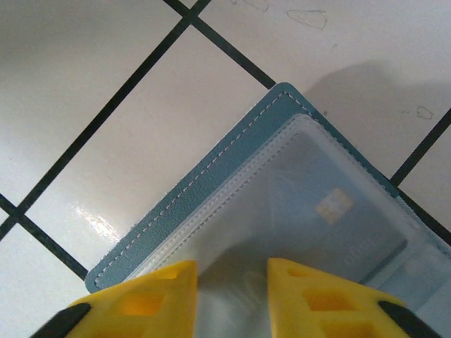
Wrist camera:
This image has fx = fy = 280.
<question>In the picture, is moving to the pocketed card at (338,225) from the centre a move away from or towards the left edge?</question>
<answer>away from</answer>
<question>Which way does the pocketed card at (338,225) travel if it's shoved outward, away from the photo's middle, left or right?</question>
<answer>right</answer>
